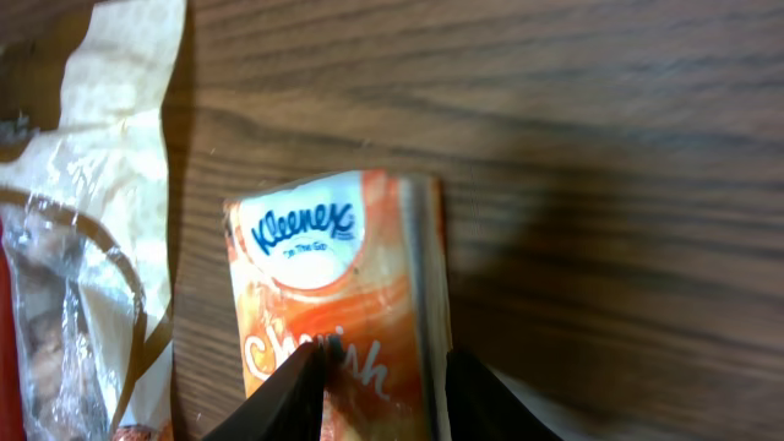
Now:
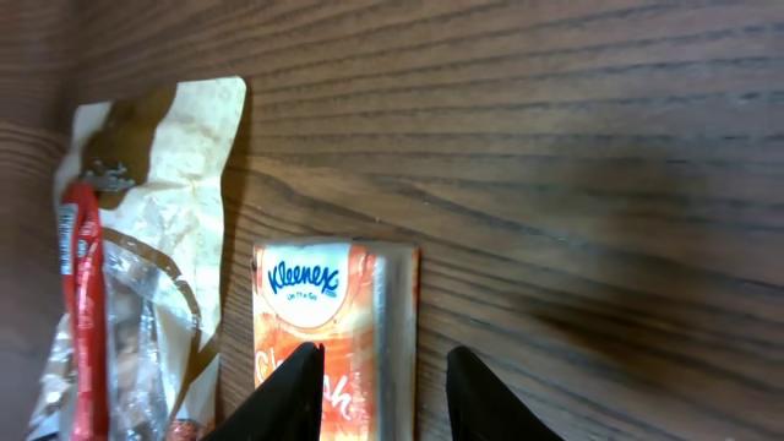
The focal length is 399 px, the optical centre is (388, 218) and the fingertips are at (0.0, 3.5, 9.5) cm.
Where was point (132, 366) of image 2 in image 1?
[55, 368]
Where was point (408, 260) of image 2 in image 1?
[428, 190]
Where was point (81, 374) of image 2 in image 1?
out of view
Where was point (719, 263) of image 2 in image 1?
out of view
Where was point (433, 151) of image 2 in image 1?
[434, 48]
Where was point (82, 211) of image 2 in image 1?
out of view
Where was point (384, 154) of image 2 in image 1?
[370, 62]
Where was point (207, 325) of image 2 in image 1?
[154, 306]
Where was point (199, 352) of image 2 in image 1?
[145, 341]
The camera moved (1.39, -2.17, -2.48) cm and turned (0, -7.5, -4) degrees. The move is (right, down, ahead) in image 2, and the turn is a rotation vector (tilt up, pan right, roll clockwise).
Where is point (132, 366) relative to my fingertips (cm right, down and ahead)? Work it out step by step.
Match in image 1: (55, 368)
Lens distortion: small
Corrected for the turn = (55, 368) rotated by (0, 7.5, 4) degrees = (127, 334)
Shift in y = 334 − 366 = -32 px
Pixels from centre = 334 − 218 = 116 px
Depth = (focal length × move down − pixels from centre × move ahead) / shift = (399 × (-2.17) − 116 × (-2.48)) / (-32) = (-865.83 − (-287.68)) / (-32) = -578.15 / (-32) = 18.1 cm
Right of the camera = (x − centre x) × depth / focal length = (132 − 388) × 18.1 / 399 = -11.6 cm
Down from the camera = (y − centre y) × depth / focal length = (366 − 218) × 18.1 / 399 = 6.7 cm
From the fingertips = (right, down, depth) − fingertips = (-11.6, 6.7, 18.1) − (0.0, 3.5, 9.5) = (-11.6, 3.2, 8.6) cm
Is that point where the fingertips would close? no
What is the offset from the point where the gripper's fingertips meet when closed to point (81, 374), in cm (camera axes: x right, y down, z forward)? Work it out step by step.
Match in image 1: out of view, so can't triangulate
Depth by eye ≈ 17.7 cm
Right of the camera ≈ -13.8 cm
Down from the camera ≈ 7.0 cm
From the fingertips = (right, down, depth) − fingertips = (-13.8, 7.0, 17.7) − (0.0, 3.5, 9.5) = (-13.8, 3.5, 8.2) cm
Is that point where the fingertips would close? no
